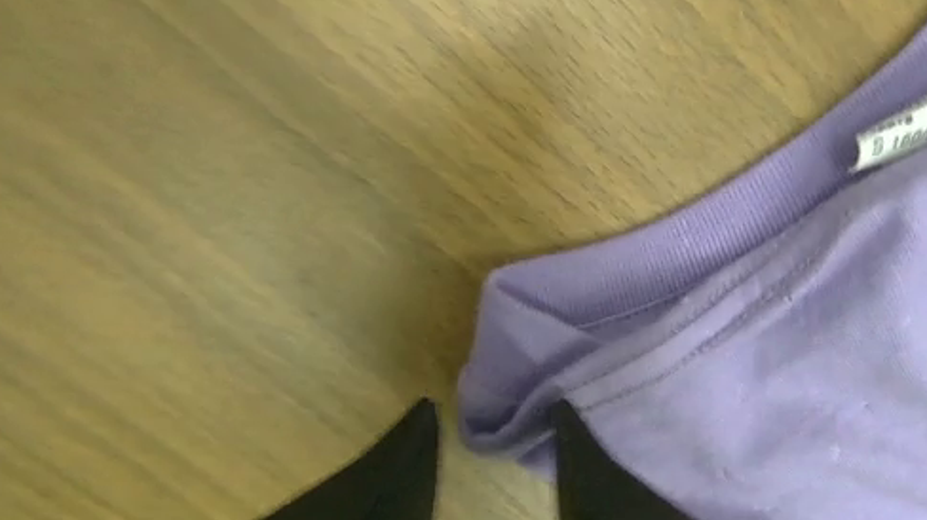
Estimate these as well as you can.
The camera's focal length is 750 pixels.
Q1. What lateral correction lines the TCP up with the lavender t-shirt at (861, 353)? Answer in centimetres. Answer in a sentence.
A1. The side offset from the fingertips to the lavender t-shirt at (861, 353) works out to 7.6 cm right.

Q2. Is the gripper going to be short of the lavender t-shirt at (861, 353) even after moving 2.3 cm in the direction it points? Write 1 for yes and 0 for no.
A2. 0

